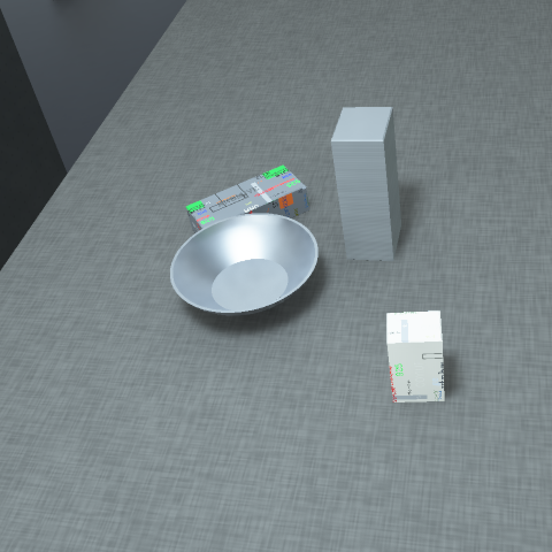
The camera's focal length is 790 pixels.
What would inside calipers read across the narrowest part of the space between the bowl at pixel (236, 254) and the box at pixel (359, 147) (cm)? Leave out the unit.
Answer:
2.0
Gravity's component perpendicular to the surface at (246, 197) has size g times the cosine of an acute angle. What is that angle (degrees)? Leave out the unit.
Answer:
0
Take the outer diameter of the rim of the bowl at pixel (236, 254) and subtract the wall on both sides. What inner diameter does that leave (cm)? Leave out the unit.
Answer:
9.5
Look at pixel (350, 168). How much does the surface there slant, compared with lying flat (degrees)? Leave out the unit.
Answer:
90
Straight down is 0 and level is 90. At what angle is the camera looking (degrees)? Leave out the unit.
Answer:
49
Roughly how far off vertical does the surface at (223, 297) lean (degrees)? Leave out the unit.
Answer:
90
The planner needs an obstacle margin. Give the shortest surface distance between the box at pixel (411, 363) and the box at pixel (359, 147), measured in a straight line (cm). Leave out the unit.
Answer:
9.9
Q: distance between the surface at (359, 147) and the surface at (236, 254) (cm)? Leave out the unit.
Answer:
12.4
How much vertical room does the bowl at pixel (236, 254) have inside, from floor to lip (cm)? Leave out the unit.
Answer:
2.2
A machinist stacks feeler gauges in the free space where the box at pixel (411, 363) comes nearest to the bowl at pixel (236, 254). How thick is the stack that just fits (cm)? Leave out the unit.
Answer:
7.2
